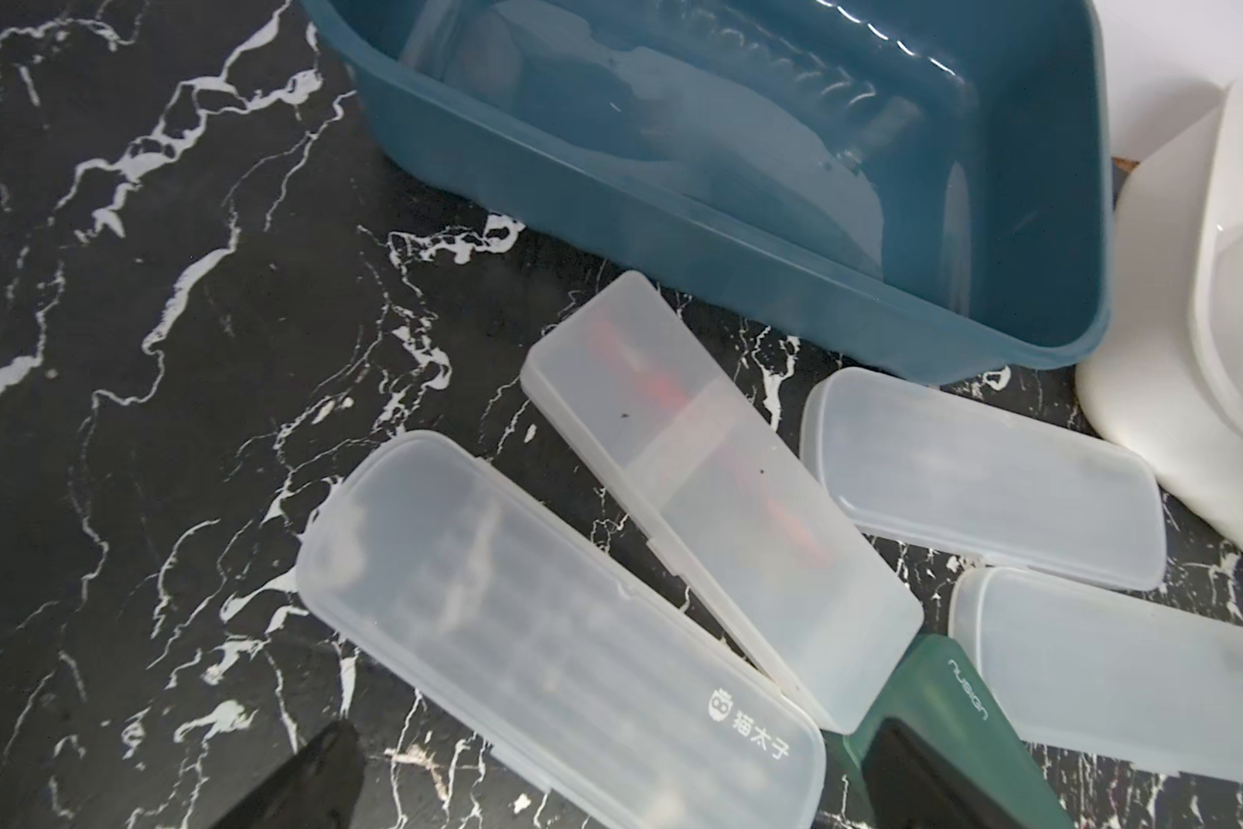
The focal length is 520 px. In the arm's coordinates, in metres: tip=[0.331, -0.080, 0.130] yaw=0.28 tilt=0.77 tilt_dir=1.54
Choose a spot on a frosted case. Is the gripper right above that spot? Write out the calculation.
Frosted case: pixel (560, 659)
Spot straight below the gripper: (538, 669)
Offset right in the image ≈ 0.008 m
Offset up in the image ≈ 0.004 m
Image right, in the arm's axes = (cos(yaw), sin(yaw)) = (cos(0.28), sin(0.28)) = (0.961, 0.276)
Image up, in the arm's axes = (-sin(yaw), cos(yaw)) = (-0.276, 0.961)
Move = offset right · image right + offset up · image up = 0.008 · (0.961, 0.276) + 0.004 · (-0.276, 0.961) = (0.007, 0.006) m
New position = tip + move = (0.331, -0.080) + (0.007, 0.006) = (0.338, -0.074) m
Distance to move = √(0.007² + 0.006²) = 0.009 m
Lined up (within 0.02 m)? 0.009 < 0.02, so yes
